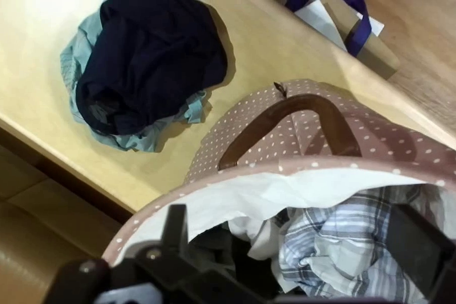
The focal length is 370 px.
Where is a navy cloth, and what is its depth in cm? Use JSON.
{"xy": [158, 66], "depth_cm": 56.3}
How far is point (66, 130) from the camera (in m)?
0.778
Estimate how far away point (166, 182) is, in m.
0.781
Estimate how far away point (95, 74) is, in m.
0.543
